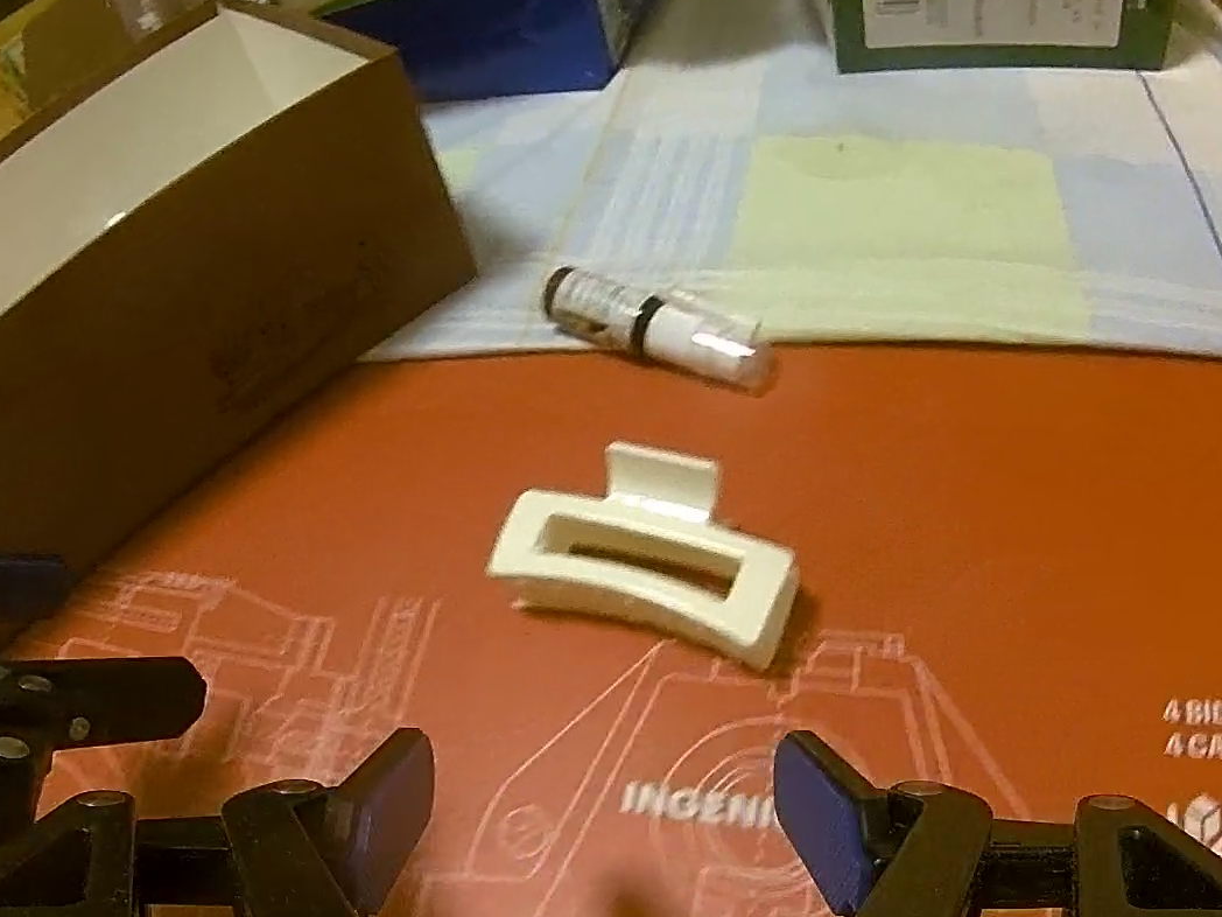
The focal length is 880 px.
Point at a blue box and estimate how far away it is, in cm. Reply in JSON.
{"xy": [550, 23], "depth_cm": 41.1}
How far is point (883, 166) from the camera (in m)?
0.36
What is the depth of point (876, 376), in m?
0.30
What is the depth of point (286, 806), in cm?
9.1
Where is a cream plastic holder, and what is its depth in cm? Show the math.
Position in the image: (590, 555)
Endpoints: (513, 506), (798, 581)
Size in pixels = √((798 − 513)² + (581 − 506)²) = 295 px
Physical size ≈ 8.8 cm
Distance = focal length × physical size ÷ size in pixels = 880 × 8.8 ÷ 295 = 26.3 cm
